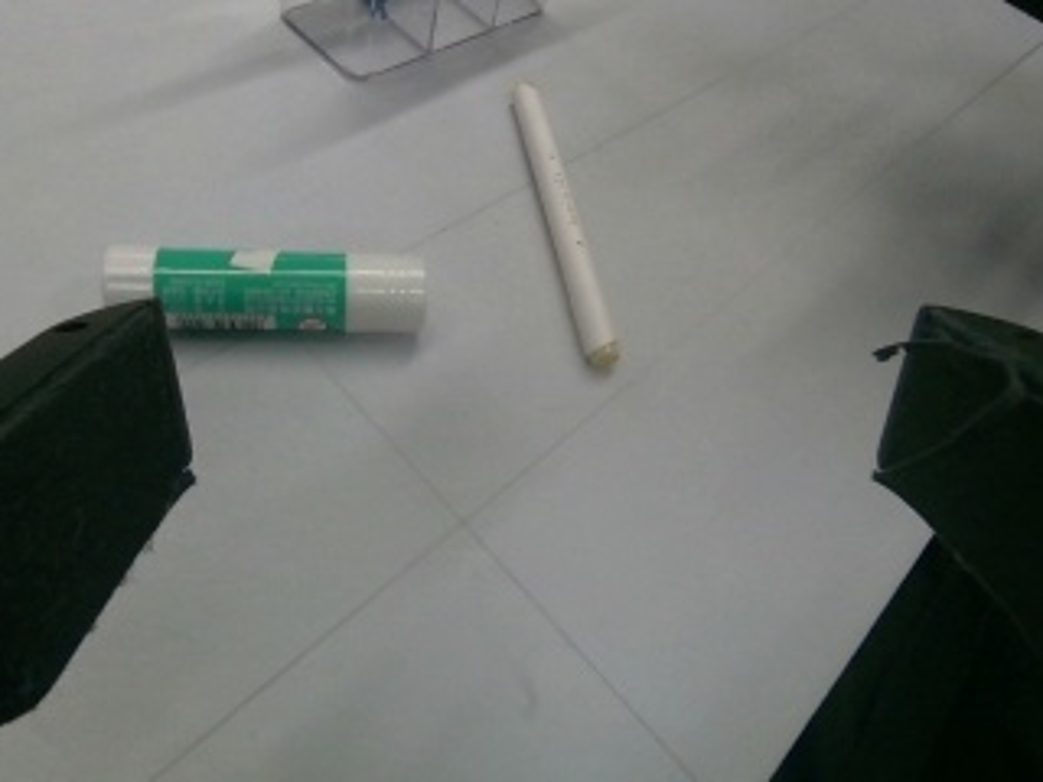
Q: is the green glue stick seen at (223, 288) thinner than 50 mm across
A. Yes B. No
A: A
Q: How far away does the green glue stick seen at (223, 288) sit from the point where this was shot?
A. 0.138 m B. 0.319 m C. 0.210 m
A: C
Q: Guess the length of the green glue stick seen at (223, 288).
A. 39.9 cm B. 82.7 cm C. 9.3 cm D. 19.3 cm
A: C
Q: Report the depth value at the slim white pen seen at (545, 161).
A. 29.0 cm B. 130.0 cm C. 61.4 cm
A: A
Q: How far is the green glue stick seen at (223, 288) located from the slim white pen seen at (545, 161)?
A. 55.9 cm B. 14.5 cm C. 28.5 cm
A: B
